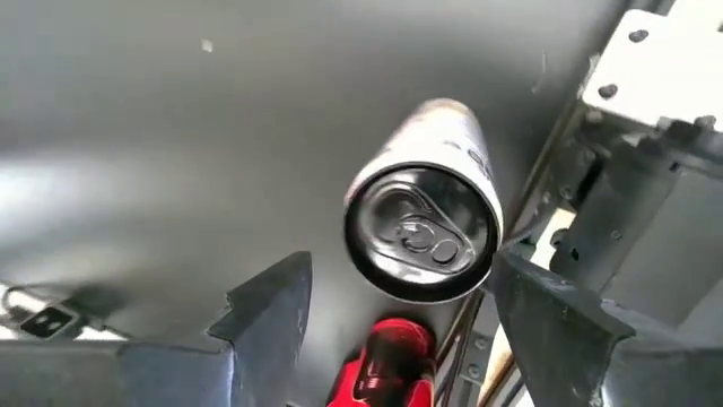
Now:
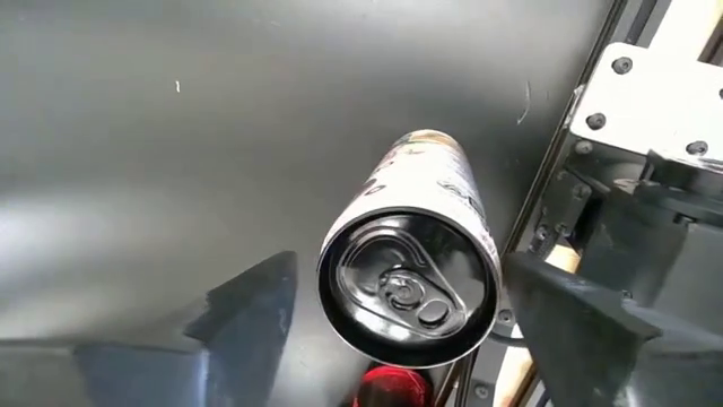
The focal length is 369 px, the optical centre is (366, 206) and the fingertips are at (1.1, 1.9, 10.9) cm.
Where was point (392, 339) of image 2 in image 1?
[408, 279]
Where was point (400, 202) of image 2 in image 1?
[411, 158]
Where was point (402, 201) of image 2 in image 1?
[413, 157]
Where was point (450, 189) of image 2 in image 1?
[454, 146]
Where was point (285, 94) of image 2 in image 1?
[306, 60]
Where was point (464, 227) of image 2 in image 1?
[467, 177]
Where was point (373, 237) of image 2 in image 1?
[388, 191]
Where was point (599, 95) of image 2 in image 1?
[613, 63]
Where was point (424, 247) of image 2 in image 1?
[431, 198]
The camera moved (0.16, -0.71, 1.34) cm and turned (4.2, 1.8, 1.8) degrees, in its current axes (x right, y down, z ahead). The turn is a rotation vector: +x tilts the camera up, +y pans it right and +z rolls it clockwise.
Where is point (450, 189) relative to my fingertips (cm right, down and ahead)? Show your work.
In image 1: (454, 146)
Lens distortion: small
Without the rotation = (454, 146) rotated by (-4.2, -1.8, -1.8) degrees = (440, 171)
Disparity in y = 171 - 189 = -18 px
Pixels from centre = 171 - 206 = -35 px
Depth = (focal length * move down - pixels from centre * move ahead) / disparity = (369 * (-0.71) - (-35) * 1.34) / (-18) = (-261.99 - (-46.9)) / (-18) = -215.09 / (-18) = 11.9 cm
Right of the camera = (x - centre x) * depth / focal length = (450 - 366) * 11.9 / 369 = 2.7 cm
Down from the camera = (y - centre y) * depth / focal length = (189 - 206) * 11.9 / 369 = -0.5 cm
From the fingertips = (right, down, depth) - fingertips = (2.7, -0.5, 11.9) - (1.1, 1.9, 10.9) = (1.6, -2.4, 1.0) cm
Would closing now pinch that exact spot? no
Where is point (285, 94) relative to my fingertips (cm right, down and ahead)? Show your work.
In image 1: (306, 60)
Lens distortion: small
Without the rotation = (306, 60) rotated by (-4.2, -1.8, -1.8) degrees = (292, 92)
Disparity in x = 292 - 285 = 7 px, too small to triangulate
Depth: about 25.7 cm
Right of the camera = (x - centre x) * depth / focal length = (285 - 366) * 25.7 / 369 = -5.6 cm
Down from the camera = (y - centre y) * depth / focal length = (94 - 206) * 25.7 / 369 = -7.8 cm
From the fingertips = (right, down, depth) - fingertips = (-5.6, -7.8, 25.7) - (1.1, 1.9, 10.9) = (-6.7, -9.7, 14.8) cm
Would closing now pinch that exact spot? no
